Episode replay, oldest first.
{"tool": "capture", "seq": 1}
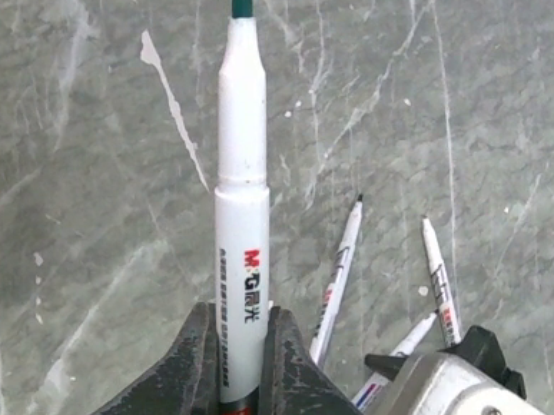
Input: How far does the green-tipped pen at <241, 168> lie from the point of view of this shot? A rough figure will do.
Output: 0.10 meters
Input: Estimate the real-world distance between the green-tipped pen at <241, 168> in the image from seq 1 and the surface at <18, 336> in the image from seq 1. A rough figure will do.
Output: 0.25 meters
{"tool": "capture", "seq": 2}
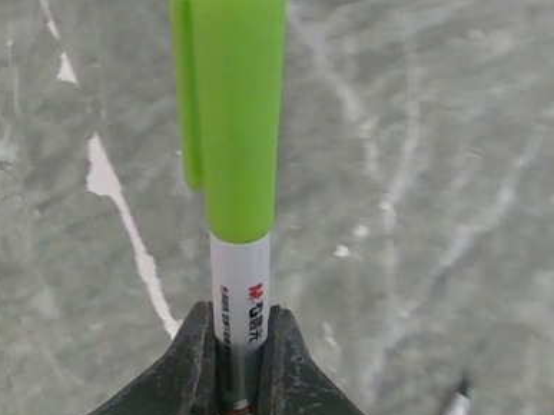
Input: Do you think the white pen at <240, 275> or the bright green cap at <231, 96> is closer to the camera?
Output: the bright green cap
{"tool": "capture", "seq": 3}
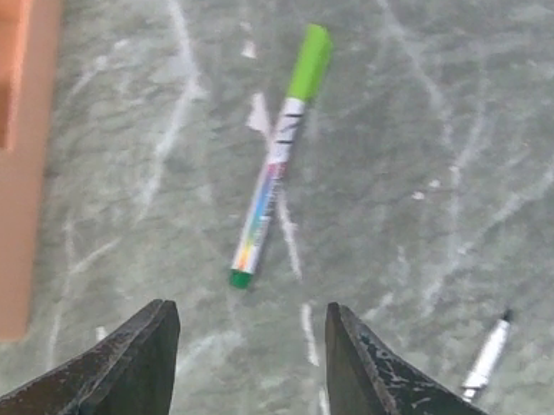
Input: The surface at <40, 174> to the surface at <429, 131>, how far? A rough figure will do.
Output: 0.20 meters
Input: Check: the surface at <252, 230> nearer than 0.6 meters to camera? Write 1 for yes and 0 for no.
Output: 1
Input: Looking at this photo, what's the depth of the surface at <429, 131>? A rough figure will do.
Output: 0.33 meters
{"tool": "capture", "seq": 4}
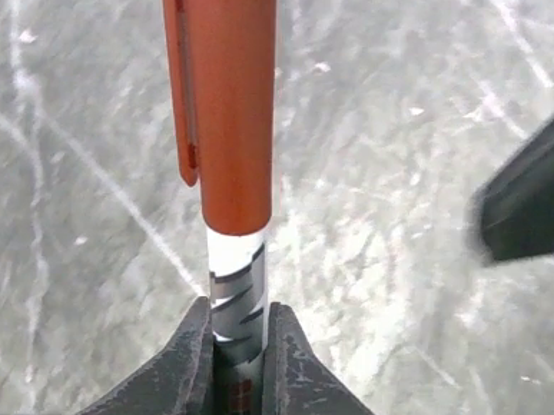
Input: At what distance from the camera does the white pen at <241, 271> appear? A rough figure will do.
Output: 0.10 meters
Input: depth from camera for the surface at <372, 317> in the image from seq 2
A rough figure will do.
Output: 0.24 meters
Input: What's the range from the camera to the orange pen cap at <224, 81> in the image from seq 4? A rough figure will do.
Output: 0.08 meters
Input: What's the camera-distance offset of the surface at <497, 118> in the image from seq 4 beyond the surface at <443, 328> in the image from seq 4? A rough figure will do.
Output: 0.06 meters
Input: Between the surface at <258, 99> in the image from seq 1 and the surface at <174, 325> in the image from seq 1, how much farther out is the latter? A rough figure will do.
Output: 0.24 meters
